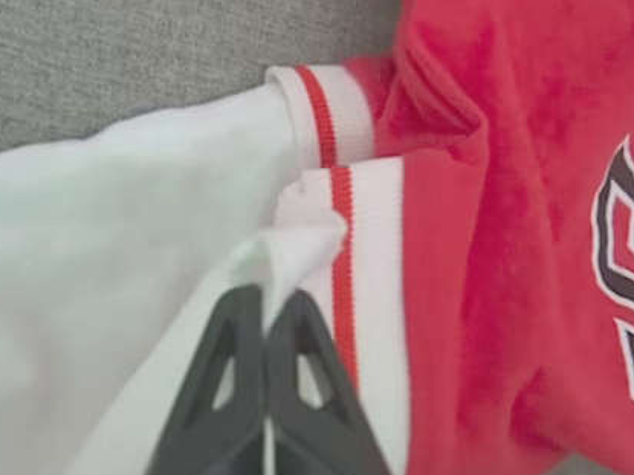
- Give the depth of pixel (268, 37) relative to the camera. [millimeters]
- 163 millimetres
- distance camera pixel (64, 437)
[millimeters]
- 133 millimetres
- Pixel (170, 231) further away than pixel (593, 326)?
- no
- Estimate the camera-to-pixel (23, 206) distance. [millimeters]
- 134 millimetres
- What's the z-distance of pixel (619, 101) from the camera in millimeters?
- 187 millimetres
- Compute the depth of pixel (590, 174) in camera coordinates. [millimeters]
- 183 millimetres
